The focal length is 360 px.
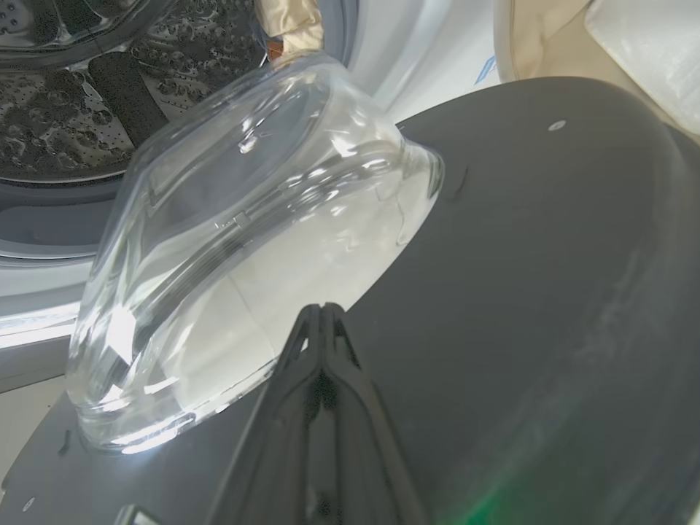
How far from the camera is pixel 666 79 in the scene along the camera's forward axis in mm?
307

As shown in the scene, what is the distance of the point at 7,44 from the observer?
0.38 meters

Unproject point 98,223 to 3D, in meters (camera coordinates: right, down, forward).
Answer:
(-0.232, -0.036, 0.313)

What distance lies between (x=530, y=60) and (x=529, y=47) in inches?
0.56

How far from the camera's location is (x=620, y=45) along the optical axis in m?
0.32

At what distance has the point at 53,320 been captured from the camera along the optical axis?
0.31m

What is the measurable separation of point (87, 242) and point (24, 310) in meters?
0.09

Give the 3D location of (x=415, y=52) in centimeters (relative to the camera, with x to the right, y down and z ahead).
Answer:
(6.2, -20.1, 34.5)

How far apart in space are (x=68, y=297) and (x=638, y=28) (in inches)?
21.88

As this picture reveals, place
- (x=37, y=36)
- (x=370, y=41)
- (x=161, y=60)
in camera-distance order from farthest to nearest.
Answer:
(x=161, y=60) > (x=37, y=36) > (x=370, y=41)

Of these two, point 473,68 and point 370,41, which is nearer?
point 370,41

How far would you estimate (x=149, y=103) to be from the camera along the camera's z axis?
0.46 metres

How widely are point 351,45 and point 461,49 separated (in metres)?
0.15

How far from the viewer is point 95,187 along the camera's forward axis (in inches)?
13.10

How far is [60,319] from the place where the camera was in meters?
0.32

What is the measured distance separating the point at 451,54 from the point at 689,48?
19.3 cm

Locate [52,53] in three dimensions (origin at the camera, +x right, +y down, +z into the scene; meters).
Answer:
(-0.377, -0.266, 0.414)

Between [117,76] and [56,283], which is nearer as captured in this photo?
[56,283]

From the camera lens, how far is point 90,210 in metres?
0.32

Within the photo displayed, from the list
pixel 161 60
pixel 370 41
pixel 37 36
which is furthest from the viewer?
pixel 161 60

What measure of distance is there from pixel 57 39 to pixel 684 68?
0.66 meters

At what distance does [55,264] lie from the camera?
10.80 inches
